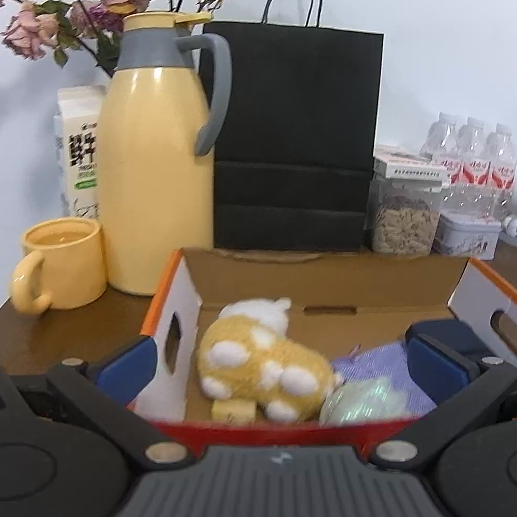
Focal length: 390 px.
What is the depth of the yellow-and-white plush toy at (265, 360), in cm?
27.7
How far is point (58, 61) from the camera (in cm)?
40.2
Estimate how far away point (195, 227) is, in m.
0.43
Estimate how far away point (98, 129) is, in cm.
37.8
